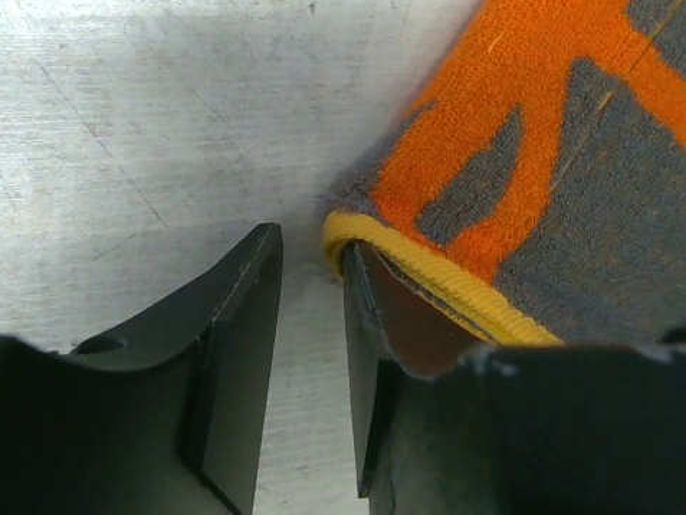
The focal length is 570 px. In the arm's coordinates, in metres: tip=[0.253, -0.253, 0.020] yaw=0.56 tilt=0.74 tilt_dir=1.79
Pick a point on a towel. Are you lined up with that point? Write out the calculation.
Towel: at (581, 176)
Going straight down, the gripper lands at: (303, 234)
Error right in the image ≈ 0.086 m
Error up in the image ≈ 0.013 m
Image right, in the arm's axes = (cos(yaw), sin(yaw)) = (cos(0.56), sin(0.56)) = (0.847, 0.531)
Image up, in the arm's axes = (-sin(yaw), cos(yaw)) = (-0.531, 0.847)
Move = error right · image right + error up · image up = 0.086 · (0.847, 0.531) + 0.013 · (-0.531, 0.847) = (0.066, 0.057) m
Goal = tip + move = (0.253, -0.253) + (0.066, 0.057) = (0.319, -0.196) m
Distance to move = √(0.066² + 0.057²) = 0.087 m
Lined up (within 0.02 m)? 0.087 ≥ 0.02, so no
